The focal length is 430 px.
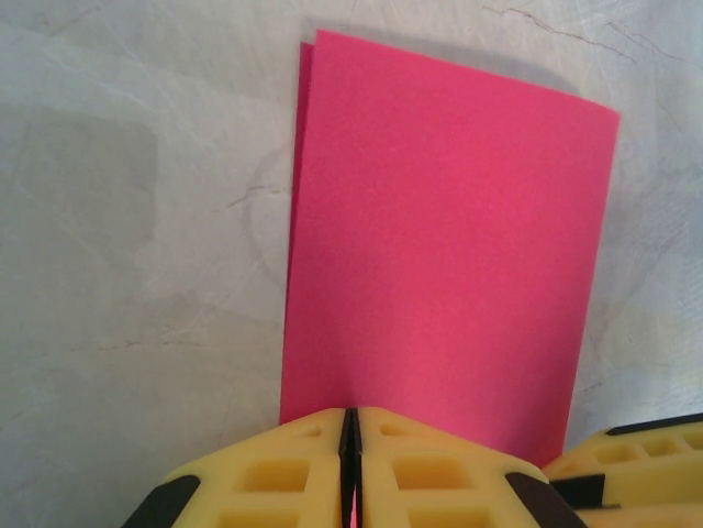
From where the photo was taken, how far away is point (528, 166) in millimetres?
112

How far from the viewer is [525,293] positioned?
0.391ft

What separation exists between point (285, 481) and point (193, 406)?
0.020 meters

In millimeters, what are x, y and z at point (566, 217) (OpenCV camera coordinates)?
(64, -14, 125)

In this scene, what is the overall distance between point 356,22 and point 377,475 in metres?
0.079

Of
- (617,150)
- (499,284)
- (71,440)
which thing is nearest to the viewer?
(71,440)

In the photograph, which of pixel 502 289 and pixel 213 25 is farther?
pixel 502 289

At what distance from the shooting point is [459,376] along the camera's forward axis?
0.358 ft

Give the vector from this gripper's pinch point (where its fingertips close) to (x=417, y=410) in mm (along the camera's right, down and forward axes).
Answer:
(17, 0, 10)

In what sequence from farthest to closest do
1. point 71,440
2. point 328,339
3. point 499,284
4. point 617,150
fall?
point 617,150
point 499,284
point 328,339
point 71,440

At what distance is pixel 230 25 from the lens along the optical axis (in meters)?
0.069

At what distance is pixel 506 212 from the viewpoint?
110 mm

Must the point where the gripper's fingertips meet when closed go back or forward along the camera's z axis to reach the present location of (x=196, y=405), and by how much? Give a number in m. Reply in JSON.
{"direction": "back", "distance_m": 0.018}

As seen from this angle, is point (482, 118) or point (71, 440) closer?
point (71, 440)

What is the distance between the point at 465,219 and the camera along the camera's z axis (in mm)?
102

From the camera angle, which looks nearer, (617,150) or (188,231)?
(188,231)

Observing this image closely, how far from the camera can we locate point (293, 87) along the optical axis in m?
0.076

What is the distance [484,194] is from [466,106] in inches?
0.83

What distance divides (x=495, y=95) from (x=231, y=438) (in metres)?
0.095

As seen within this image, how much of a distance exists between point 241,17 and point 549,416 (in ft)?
0.451

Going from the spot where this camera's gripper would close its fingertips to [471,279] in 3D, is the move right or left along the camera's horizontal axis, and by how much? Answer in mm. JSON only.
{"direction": "right", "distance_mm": 30}

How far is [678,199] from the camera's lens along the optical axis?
170mm

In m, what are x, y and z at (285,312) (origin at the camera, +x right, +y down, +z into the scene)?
(-0.011, 0.009, 0.082)

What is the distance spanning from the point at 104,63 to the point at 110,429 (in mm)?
55

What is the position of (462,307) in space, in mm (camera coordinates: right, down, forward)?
(29, 10, 106)

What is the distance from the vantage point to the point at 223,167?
2.82 inches

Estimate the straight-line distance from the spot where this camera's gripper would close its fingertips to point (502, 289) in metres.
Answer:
0.054
